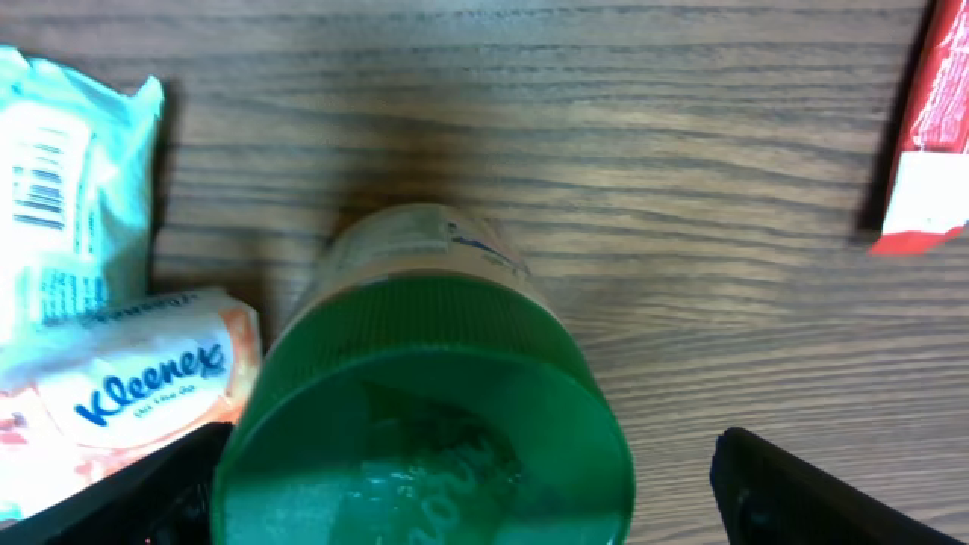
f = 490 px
- If you swept your gaze across the photo from one side edge to the other, which edge, right or left, should you start from to reach the teal plastic packet at <79, 129> as late as possible?
- Right.
- To get the barcode out of the picture by the longest sideways route, do I slide it left or right?
- Right.
